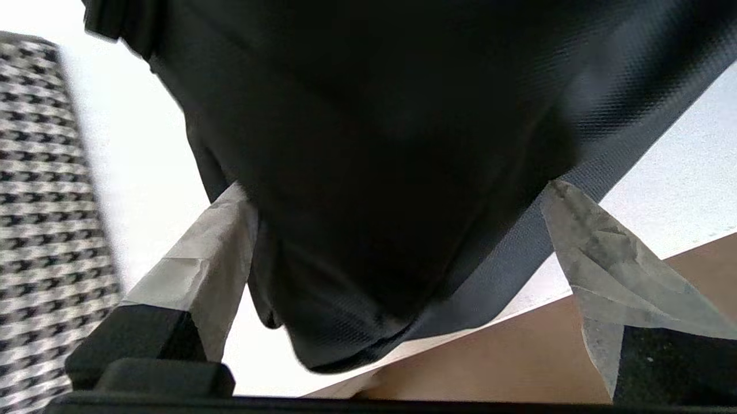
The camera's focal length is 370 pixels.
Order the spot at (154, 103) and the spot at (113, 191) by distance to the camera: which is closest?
The spot at (154, 103) is closer to the camera.
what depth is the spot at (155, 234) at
About 0.34 m.
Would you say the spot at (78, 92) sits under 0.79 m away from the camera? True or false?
true
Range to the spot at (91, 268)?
Its depth is about 0.37 m.
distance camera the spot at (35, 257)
The depth is 0.34 m.
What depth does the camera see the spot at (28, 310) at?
0.32 m from the camera.
